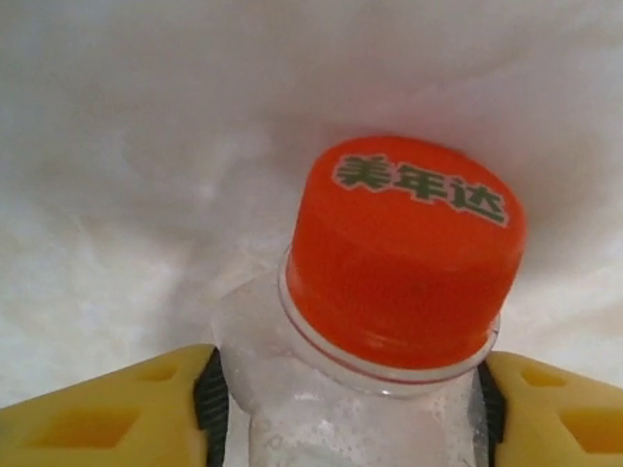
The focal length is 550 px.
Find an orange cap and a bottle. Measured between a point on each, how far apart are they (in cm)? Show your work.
Orange cap: at (407, 248), depth ~ 6.5 cm
Bottle: at (354, 348), depth ~ 7.2 cm
Offset in the image plane ~ 1.5 cm
Depth offset = 7.2 - 6.5 = 0.7 cm
Straight-line distance = sqrt(offset in the image plane**2 + depth offset**2) = sqrt(1.5**2 + 0.7**2) = 1.7 cm
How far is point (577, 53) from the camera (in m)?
0.070
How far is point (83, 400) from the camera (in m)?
0.070
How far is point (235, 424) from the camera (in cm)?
9.1
